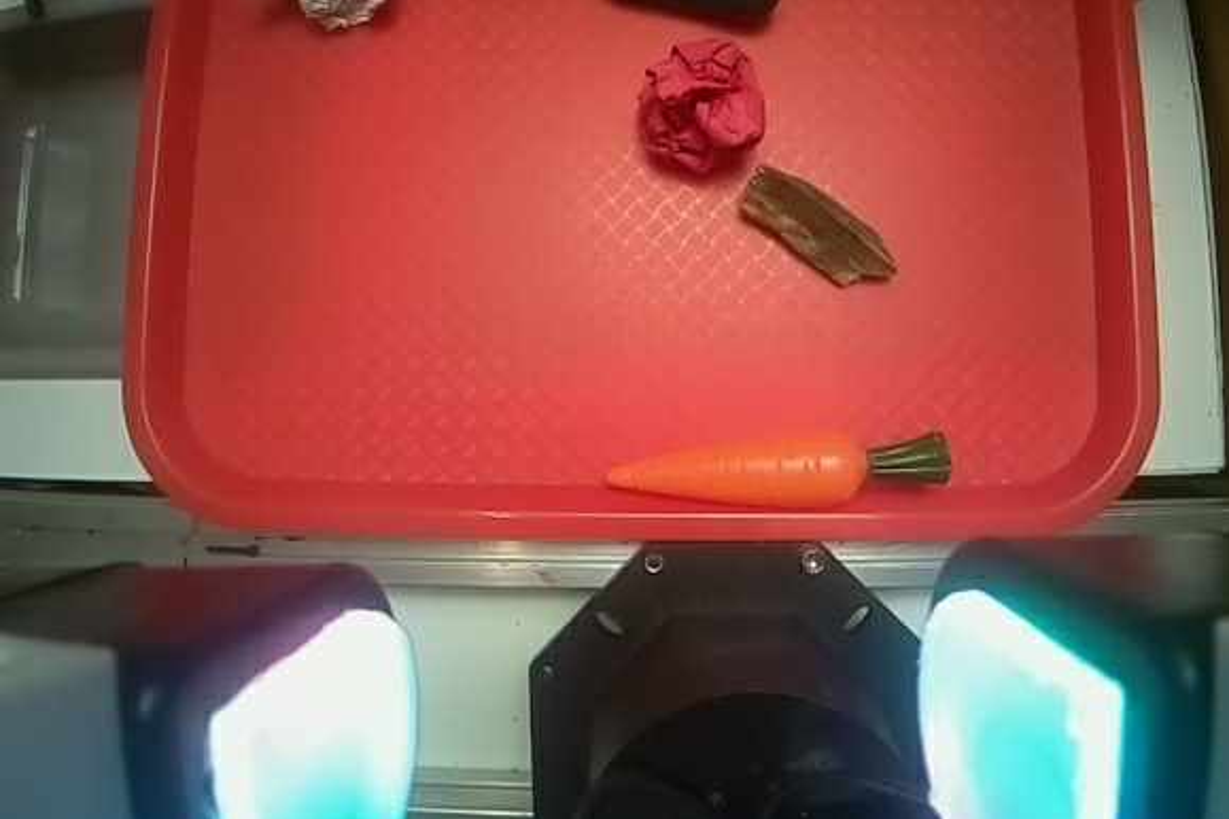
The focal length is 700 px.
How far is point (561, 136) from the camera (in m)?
0.292
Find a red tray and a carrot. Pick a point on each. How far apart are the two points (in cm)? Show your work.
Red tray: at (637, 495), depth ≈ 27.4 cm
Carrot: at (754, 465), depth ≈ 26.0 cm
Gap in the image plane ≈ 4.6 cm
Depth gap = 27.4 − 26.0 = 1.4 cm
Total distance = √(gap in the image plane² + depth gap²) = √(4.6² + 1.4²) = 4.8 cm
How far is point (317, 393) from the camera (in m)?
0.289
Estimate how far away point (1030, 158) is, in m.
0.285
